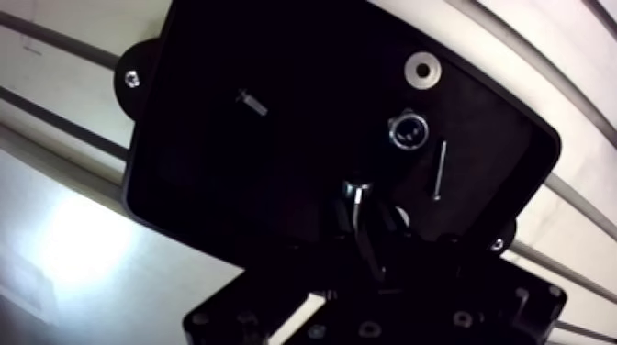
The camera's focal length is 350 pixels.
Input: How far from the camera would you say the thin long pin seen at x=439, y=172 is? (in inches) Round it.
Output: I'd estimate 7 inches.
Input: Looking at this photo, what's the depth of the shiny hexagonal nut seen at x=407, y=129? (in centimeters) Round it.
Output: It's 16 centimeters away.
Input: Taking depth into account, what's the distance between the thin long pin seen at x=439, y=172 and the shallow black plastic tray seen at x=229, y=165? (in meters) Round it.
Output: They're about 0.11 meters apart.
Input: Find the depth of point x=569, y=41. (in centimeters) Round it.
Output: Looks like 13 centimeters.
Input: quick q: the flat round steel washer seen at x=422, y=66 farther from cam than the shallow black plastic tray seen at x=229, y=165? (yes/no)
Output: no
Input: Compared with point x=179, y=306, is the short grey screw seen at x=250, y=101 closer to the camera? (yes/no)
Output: yes
